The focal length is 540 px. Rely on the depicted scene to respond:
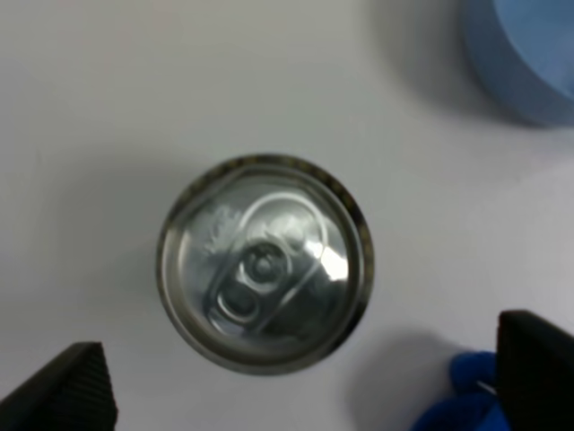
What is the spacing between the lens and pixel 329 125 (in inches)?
10.09

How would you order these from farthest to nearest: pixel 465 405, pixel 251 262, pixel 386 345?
1. pixel 386 345
2. pixel 465 405
3. pixel 251 262

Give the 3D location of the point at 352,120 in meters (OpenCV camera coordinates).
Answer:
(0.032, -0.043, 0.257)

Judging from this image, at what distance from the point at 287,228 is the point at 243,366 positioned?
37 millimetres

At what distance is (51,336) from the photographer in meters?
0.246

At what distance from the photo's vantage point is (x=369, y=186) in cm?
25.4

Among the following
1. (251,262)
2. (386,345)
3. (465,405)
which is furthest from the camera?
(386,345)

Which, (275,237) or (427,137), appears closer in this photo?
(275,237)

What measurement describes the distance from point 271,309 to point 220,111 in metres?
0.139

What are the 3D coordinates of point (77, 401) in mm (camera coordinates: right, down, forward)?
(-37, 34, 99)

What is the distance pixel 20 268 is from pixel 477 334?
20.8cm

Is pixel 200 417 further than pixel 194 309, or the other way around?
pixel 200 417

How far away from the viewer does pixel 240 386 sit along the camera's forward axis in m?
0.244

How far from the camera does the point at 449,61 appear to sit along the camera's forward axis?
10.22 inches

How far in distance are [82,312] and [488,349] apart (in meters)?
0.183

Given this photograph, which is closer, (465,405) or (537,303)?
(465,405)

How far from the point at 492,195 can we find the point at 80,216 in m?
0.190

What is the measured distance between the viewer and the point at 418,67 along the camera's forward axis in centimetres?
25.9

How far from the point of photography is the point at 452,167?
25.5 cm

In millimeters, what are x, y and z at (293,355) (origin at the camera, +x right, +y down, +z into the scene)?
(2, 37, 142)

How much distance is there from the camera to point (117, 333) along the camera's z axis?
0.808 ft

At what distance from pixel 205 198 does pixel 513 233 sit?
16.7cm

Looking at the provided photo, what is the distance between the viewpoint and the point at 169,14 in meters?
0.261
